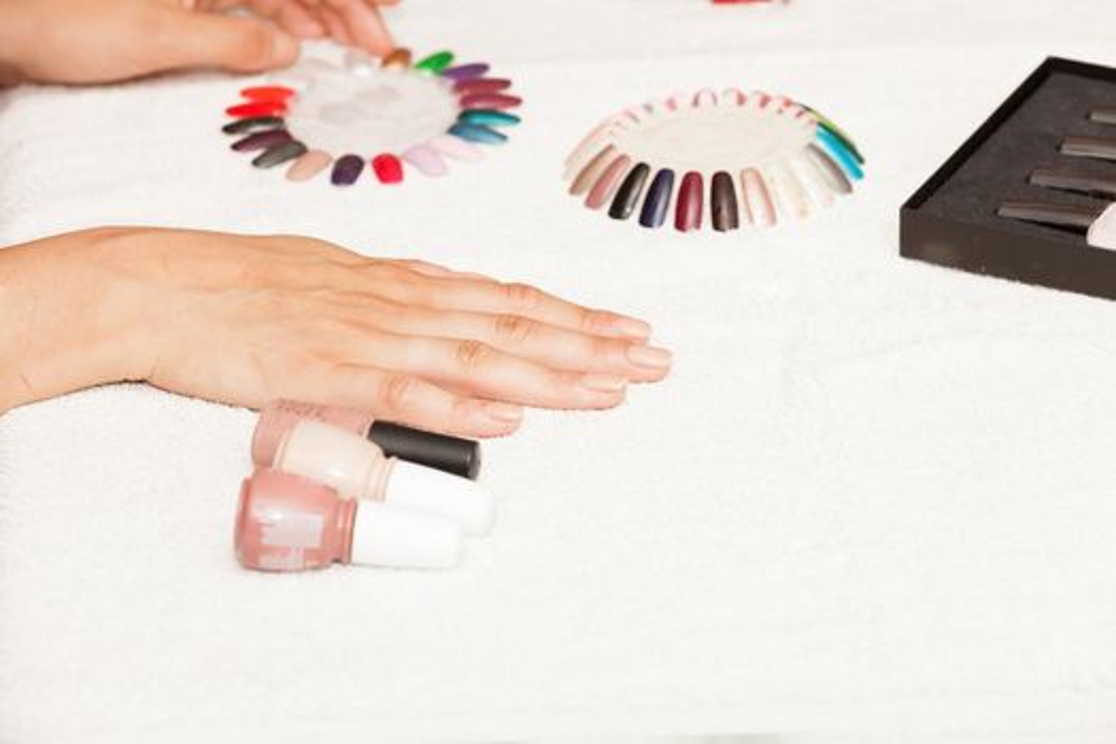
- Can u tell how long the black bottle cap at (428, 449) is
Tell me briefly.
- I'd guess 3.7 cm.
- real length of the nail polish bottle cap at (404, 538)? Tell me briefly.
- 3.4 cm or so.
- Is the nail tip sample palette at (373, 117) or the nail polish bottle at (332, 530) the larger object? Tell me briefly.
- That would be the nail tip sample palette.
